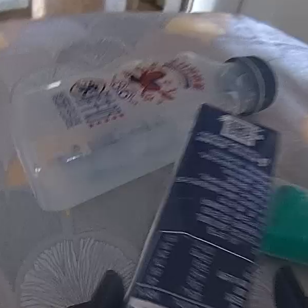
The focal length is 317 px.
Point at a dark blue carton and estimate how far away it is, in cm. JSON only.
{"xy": [201, 237], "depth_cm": 10.6}
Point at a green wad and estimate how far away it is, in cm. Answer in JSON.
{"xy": [299, 232], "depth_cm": 15.2}
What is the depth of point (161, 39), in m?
0.25
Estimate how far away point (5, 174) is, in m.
0.15
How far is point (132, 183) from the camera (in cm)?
17.1
